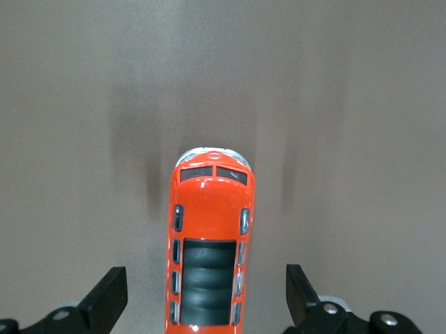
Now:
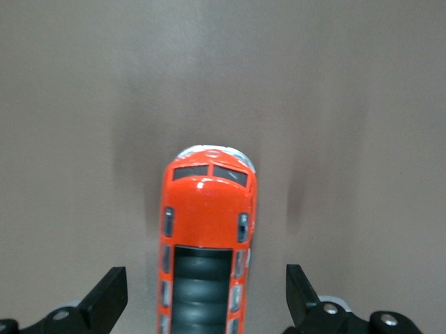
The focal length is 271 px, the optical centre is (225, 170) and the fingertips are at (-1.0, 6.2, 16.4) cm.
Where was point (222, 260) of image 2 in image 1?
[226, 251]
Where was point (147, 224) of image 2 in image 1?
[149, 219]
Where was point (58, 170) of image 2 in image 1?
[63, 172]
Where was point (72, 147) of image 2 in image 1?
[77, 149]
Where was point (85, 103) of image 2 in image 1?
[90, 108]
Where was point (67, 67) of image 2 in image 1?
[72, 74]
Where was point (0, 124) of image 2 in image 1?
[6, 128]
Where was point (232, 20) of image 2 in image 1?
[228, 32]
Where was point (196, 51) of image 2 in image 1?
[195, 60]
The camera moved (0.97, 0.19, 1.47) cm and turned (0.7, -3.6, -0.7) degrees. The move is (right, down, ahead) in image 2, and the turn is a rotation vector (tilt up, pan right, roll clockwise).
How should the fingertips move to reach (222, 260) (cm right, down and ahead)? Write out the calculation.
Same point in image 1: (226, 251)
Lens distortion: small
Without the rotation = (226, 251) rotated by (-0.7, 3.6, 0.7) degrees = (242, 255)
Parallax in x = 242 - 222 = 20 px
Pixels from centre = 242 - 225 = 17 px
Depth = (focal length * move right - pixels from centre * move ahead) / parallax = (271 * 0.97 - 17 * 1.47) / 20 = (262.87 - 24.99) / 20 = 237.88 / 20 = 11.9 cm
Right of the camera = (x - centre x) * depth / focal length = (222 - 225) * 11.9 / 271 = -0.1 cm
Down from the camera = (y - centre y) * depth / focal length = (260 - 170) * 11.9 / 271 = 4.0 cm
From the fingertips = (right, down, depth) - fingertips = (-0.1, 4.0, 11.9) - (-1.0, 6.2, 16.4) = (0.9, -2.2, -4.5) cm
Between the fingers? no
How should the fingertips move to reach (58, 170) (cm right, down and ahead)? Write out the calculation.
Same point in image 1: (63, 172)
Lens distortion: small
Without the rotation = (63, 172) rotated by (-0.7, 3.6, 0.7) degrees = (85, 173)
Parallax in x = 85 - 58 = 27 px
Pixels from centre = 85 - 225 = -140 px
Depth = (focal length * move right - pixels from centre * move ahead) / parallax = (271 * 0.97 - (-140) * 1.47) / 27 = (262.87 - (-205.8)) / 27 = 468.67 / 27 = 17.4 cm
Right of the camera = (x - centre x) * depth / focal length = (58 - 225) * 17.4 / 271 = -10.7 cm
Down from the camera = (y - centre y) * depth / focal length = (170 - 170) * 17.4 / 271 = 0.0 cm
From the fingertips = (right, down, depth) - fingertips = (-10.7, 0.0, 17.4) - (-1.0, 6.2, 16.4) = (-9.7, -6.2, 1.0) cm
Between the fingers? no
